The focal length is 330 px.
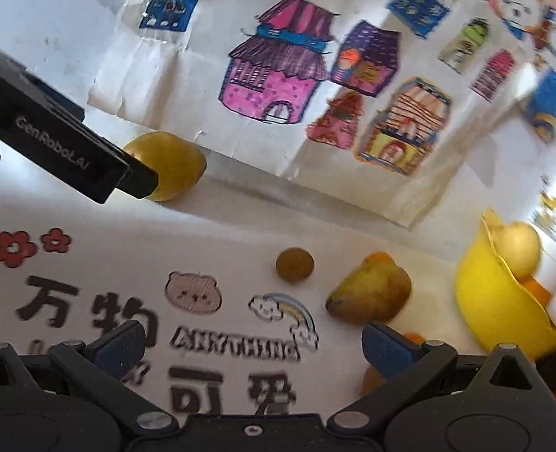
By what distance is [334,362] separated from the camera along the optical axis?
8.85 inches

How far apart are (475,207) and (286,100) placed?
0.295 metres

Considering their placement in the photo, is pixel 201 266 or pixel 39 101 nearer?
pixel 39 101

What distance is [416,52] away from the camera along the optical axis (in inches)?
9.93

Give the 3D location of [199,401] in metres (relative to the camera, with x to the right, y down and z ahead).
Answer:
(-0.041, 0.094, 0.160)

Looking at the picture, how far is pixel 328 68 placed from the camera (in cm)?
25.3

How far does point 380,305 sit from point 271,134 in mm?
166

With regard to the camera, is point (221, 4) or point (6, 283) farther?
point (221, 4)

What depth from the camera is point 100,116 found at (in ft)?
0.830

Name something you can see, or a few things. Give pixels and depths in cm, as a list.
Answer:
- pear [177, 161]: 23.7 cm
- bowl [492, 305]: 30.0 cm
- small brown fruit [294, 264]: 25.8 cm
- mango [371, 296]: 24.0 cm

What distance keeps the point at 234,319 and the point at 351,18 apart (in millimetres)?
242

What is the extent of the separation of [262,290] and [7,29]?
1.023ft

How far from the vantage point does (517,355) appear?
0.229ft

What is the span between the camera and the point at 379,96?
0.277 meters

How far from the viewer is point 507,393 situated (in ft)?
0.175

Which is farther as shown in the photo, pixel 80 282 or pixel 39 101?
pixel 80 282

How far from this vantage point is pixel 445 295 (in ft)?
1.222

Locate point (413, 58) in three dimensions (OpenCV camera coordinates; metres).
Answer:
(0.122, -0.149, 0.256)
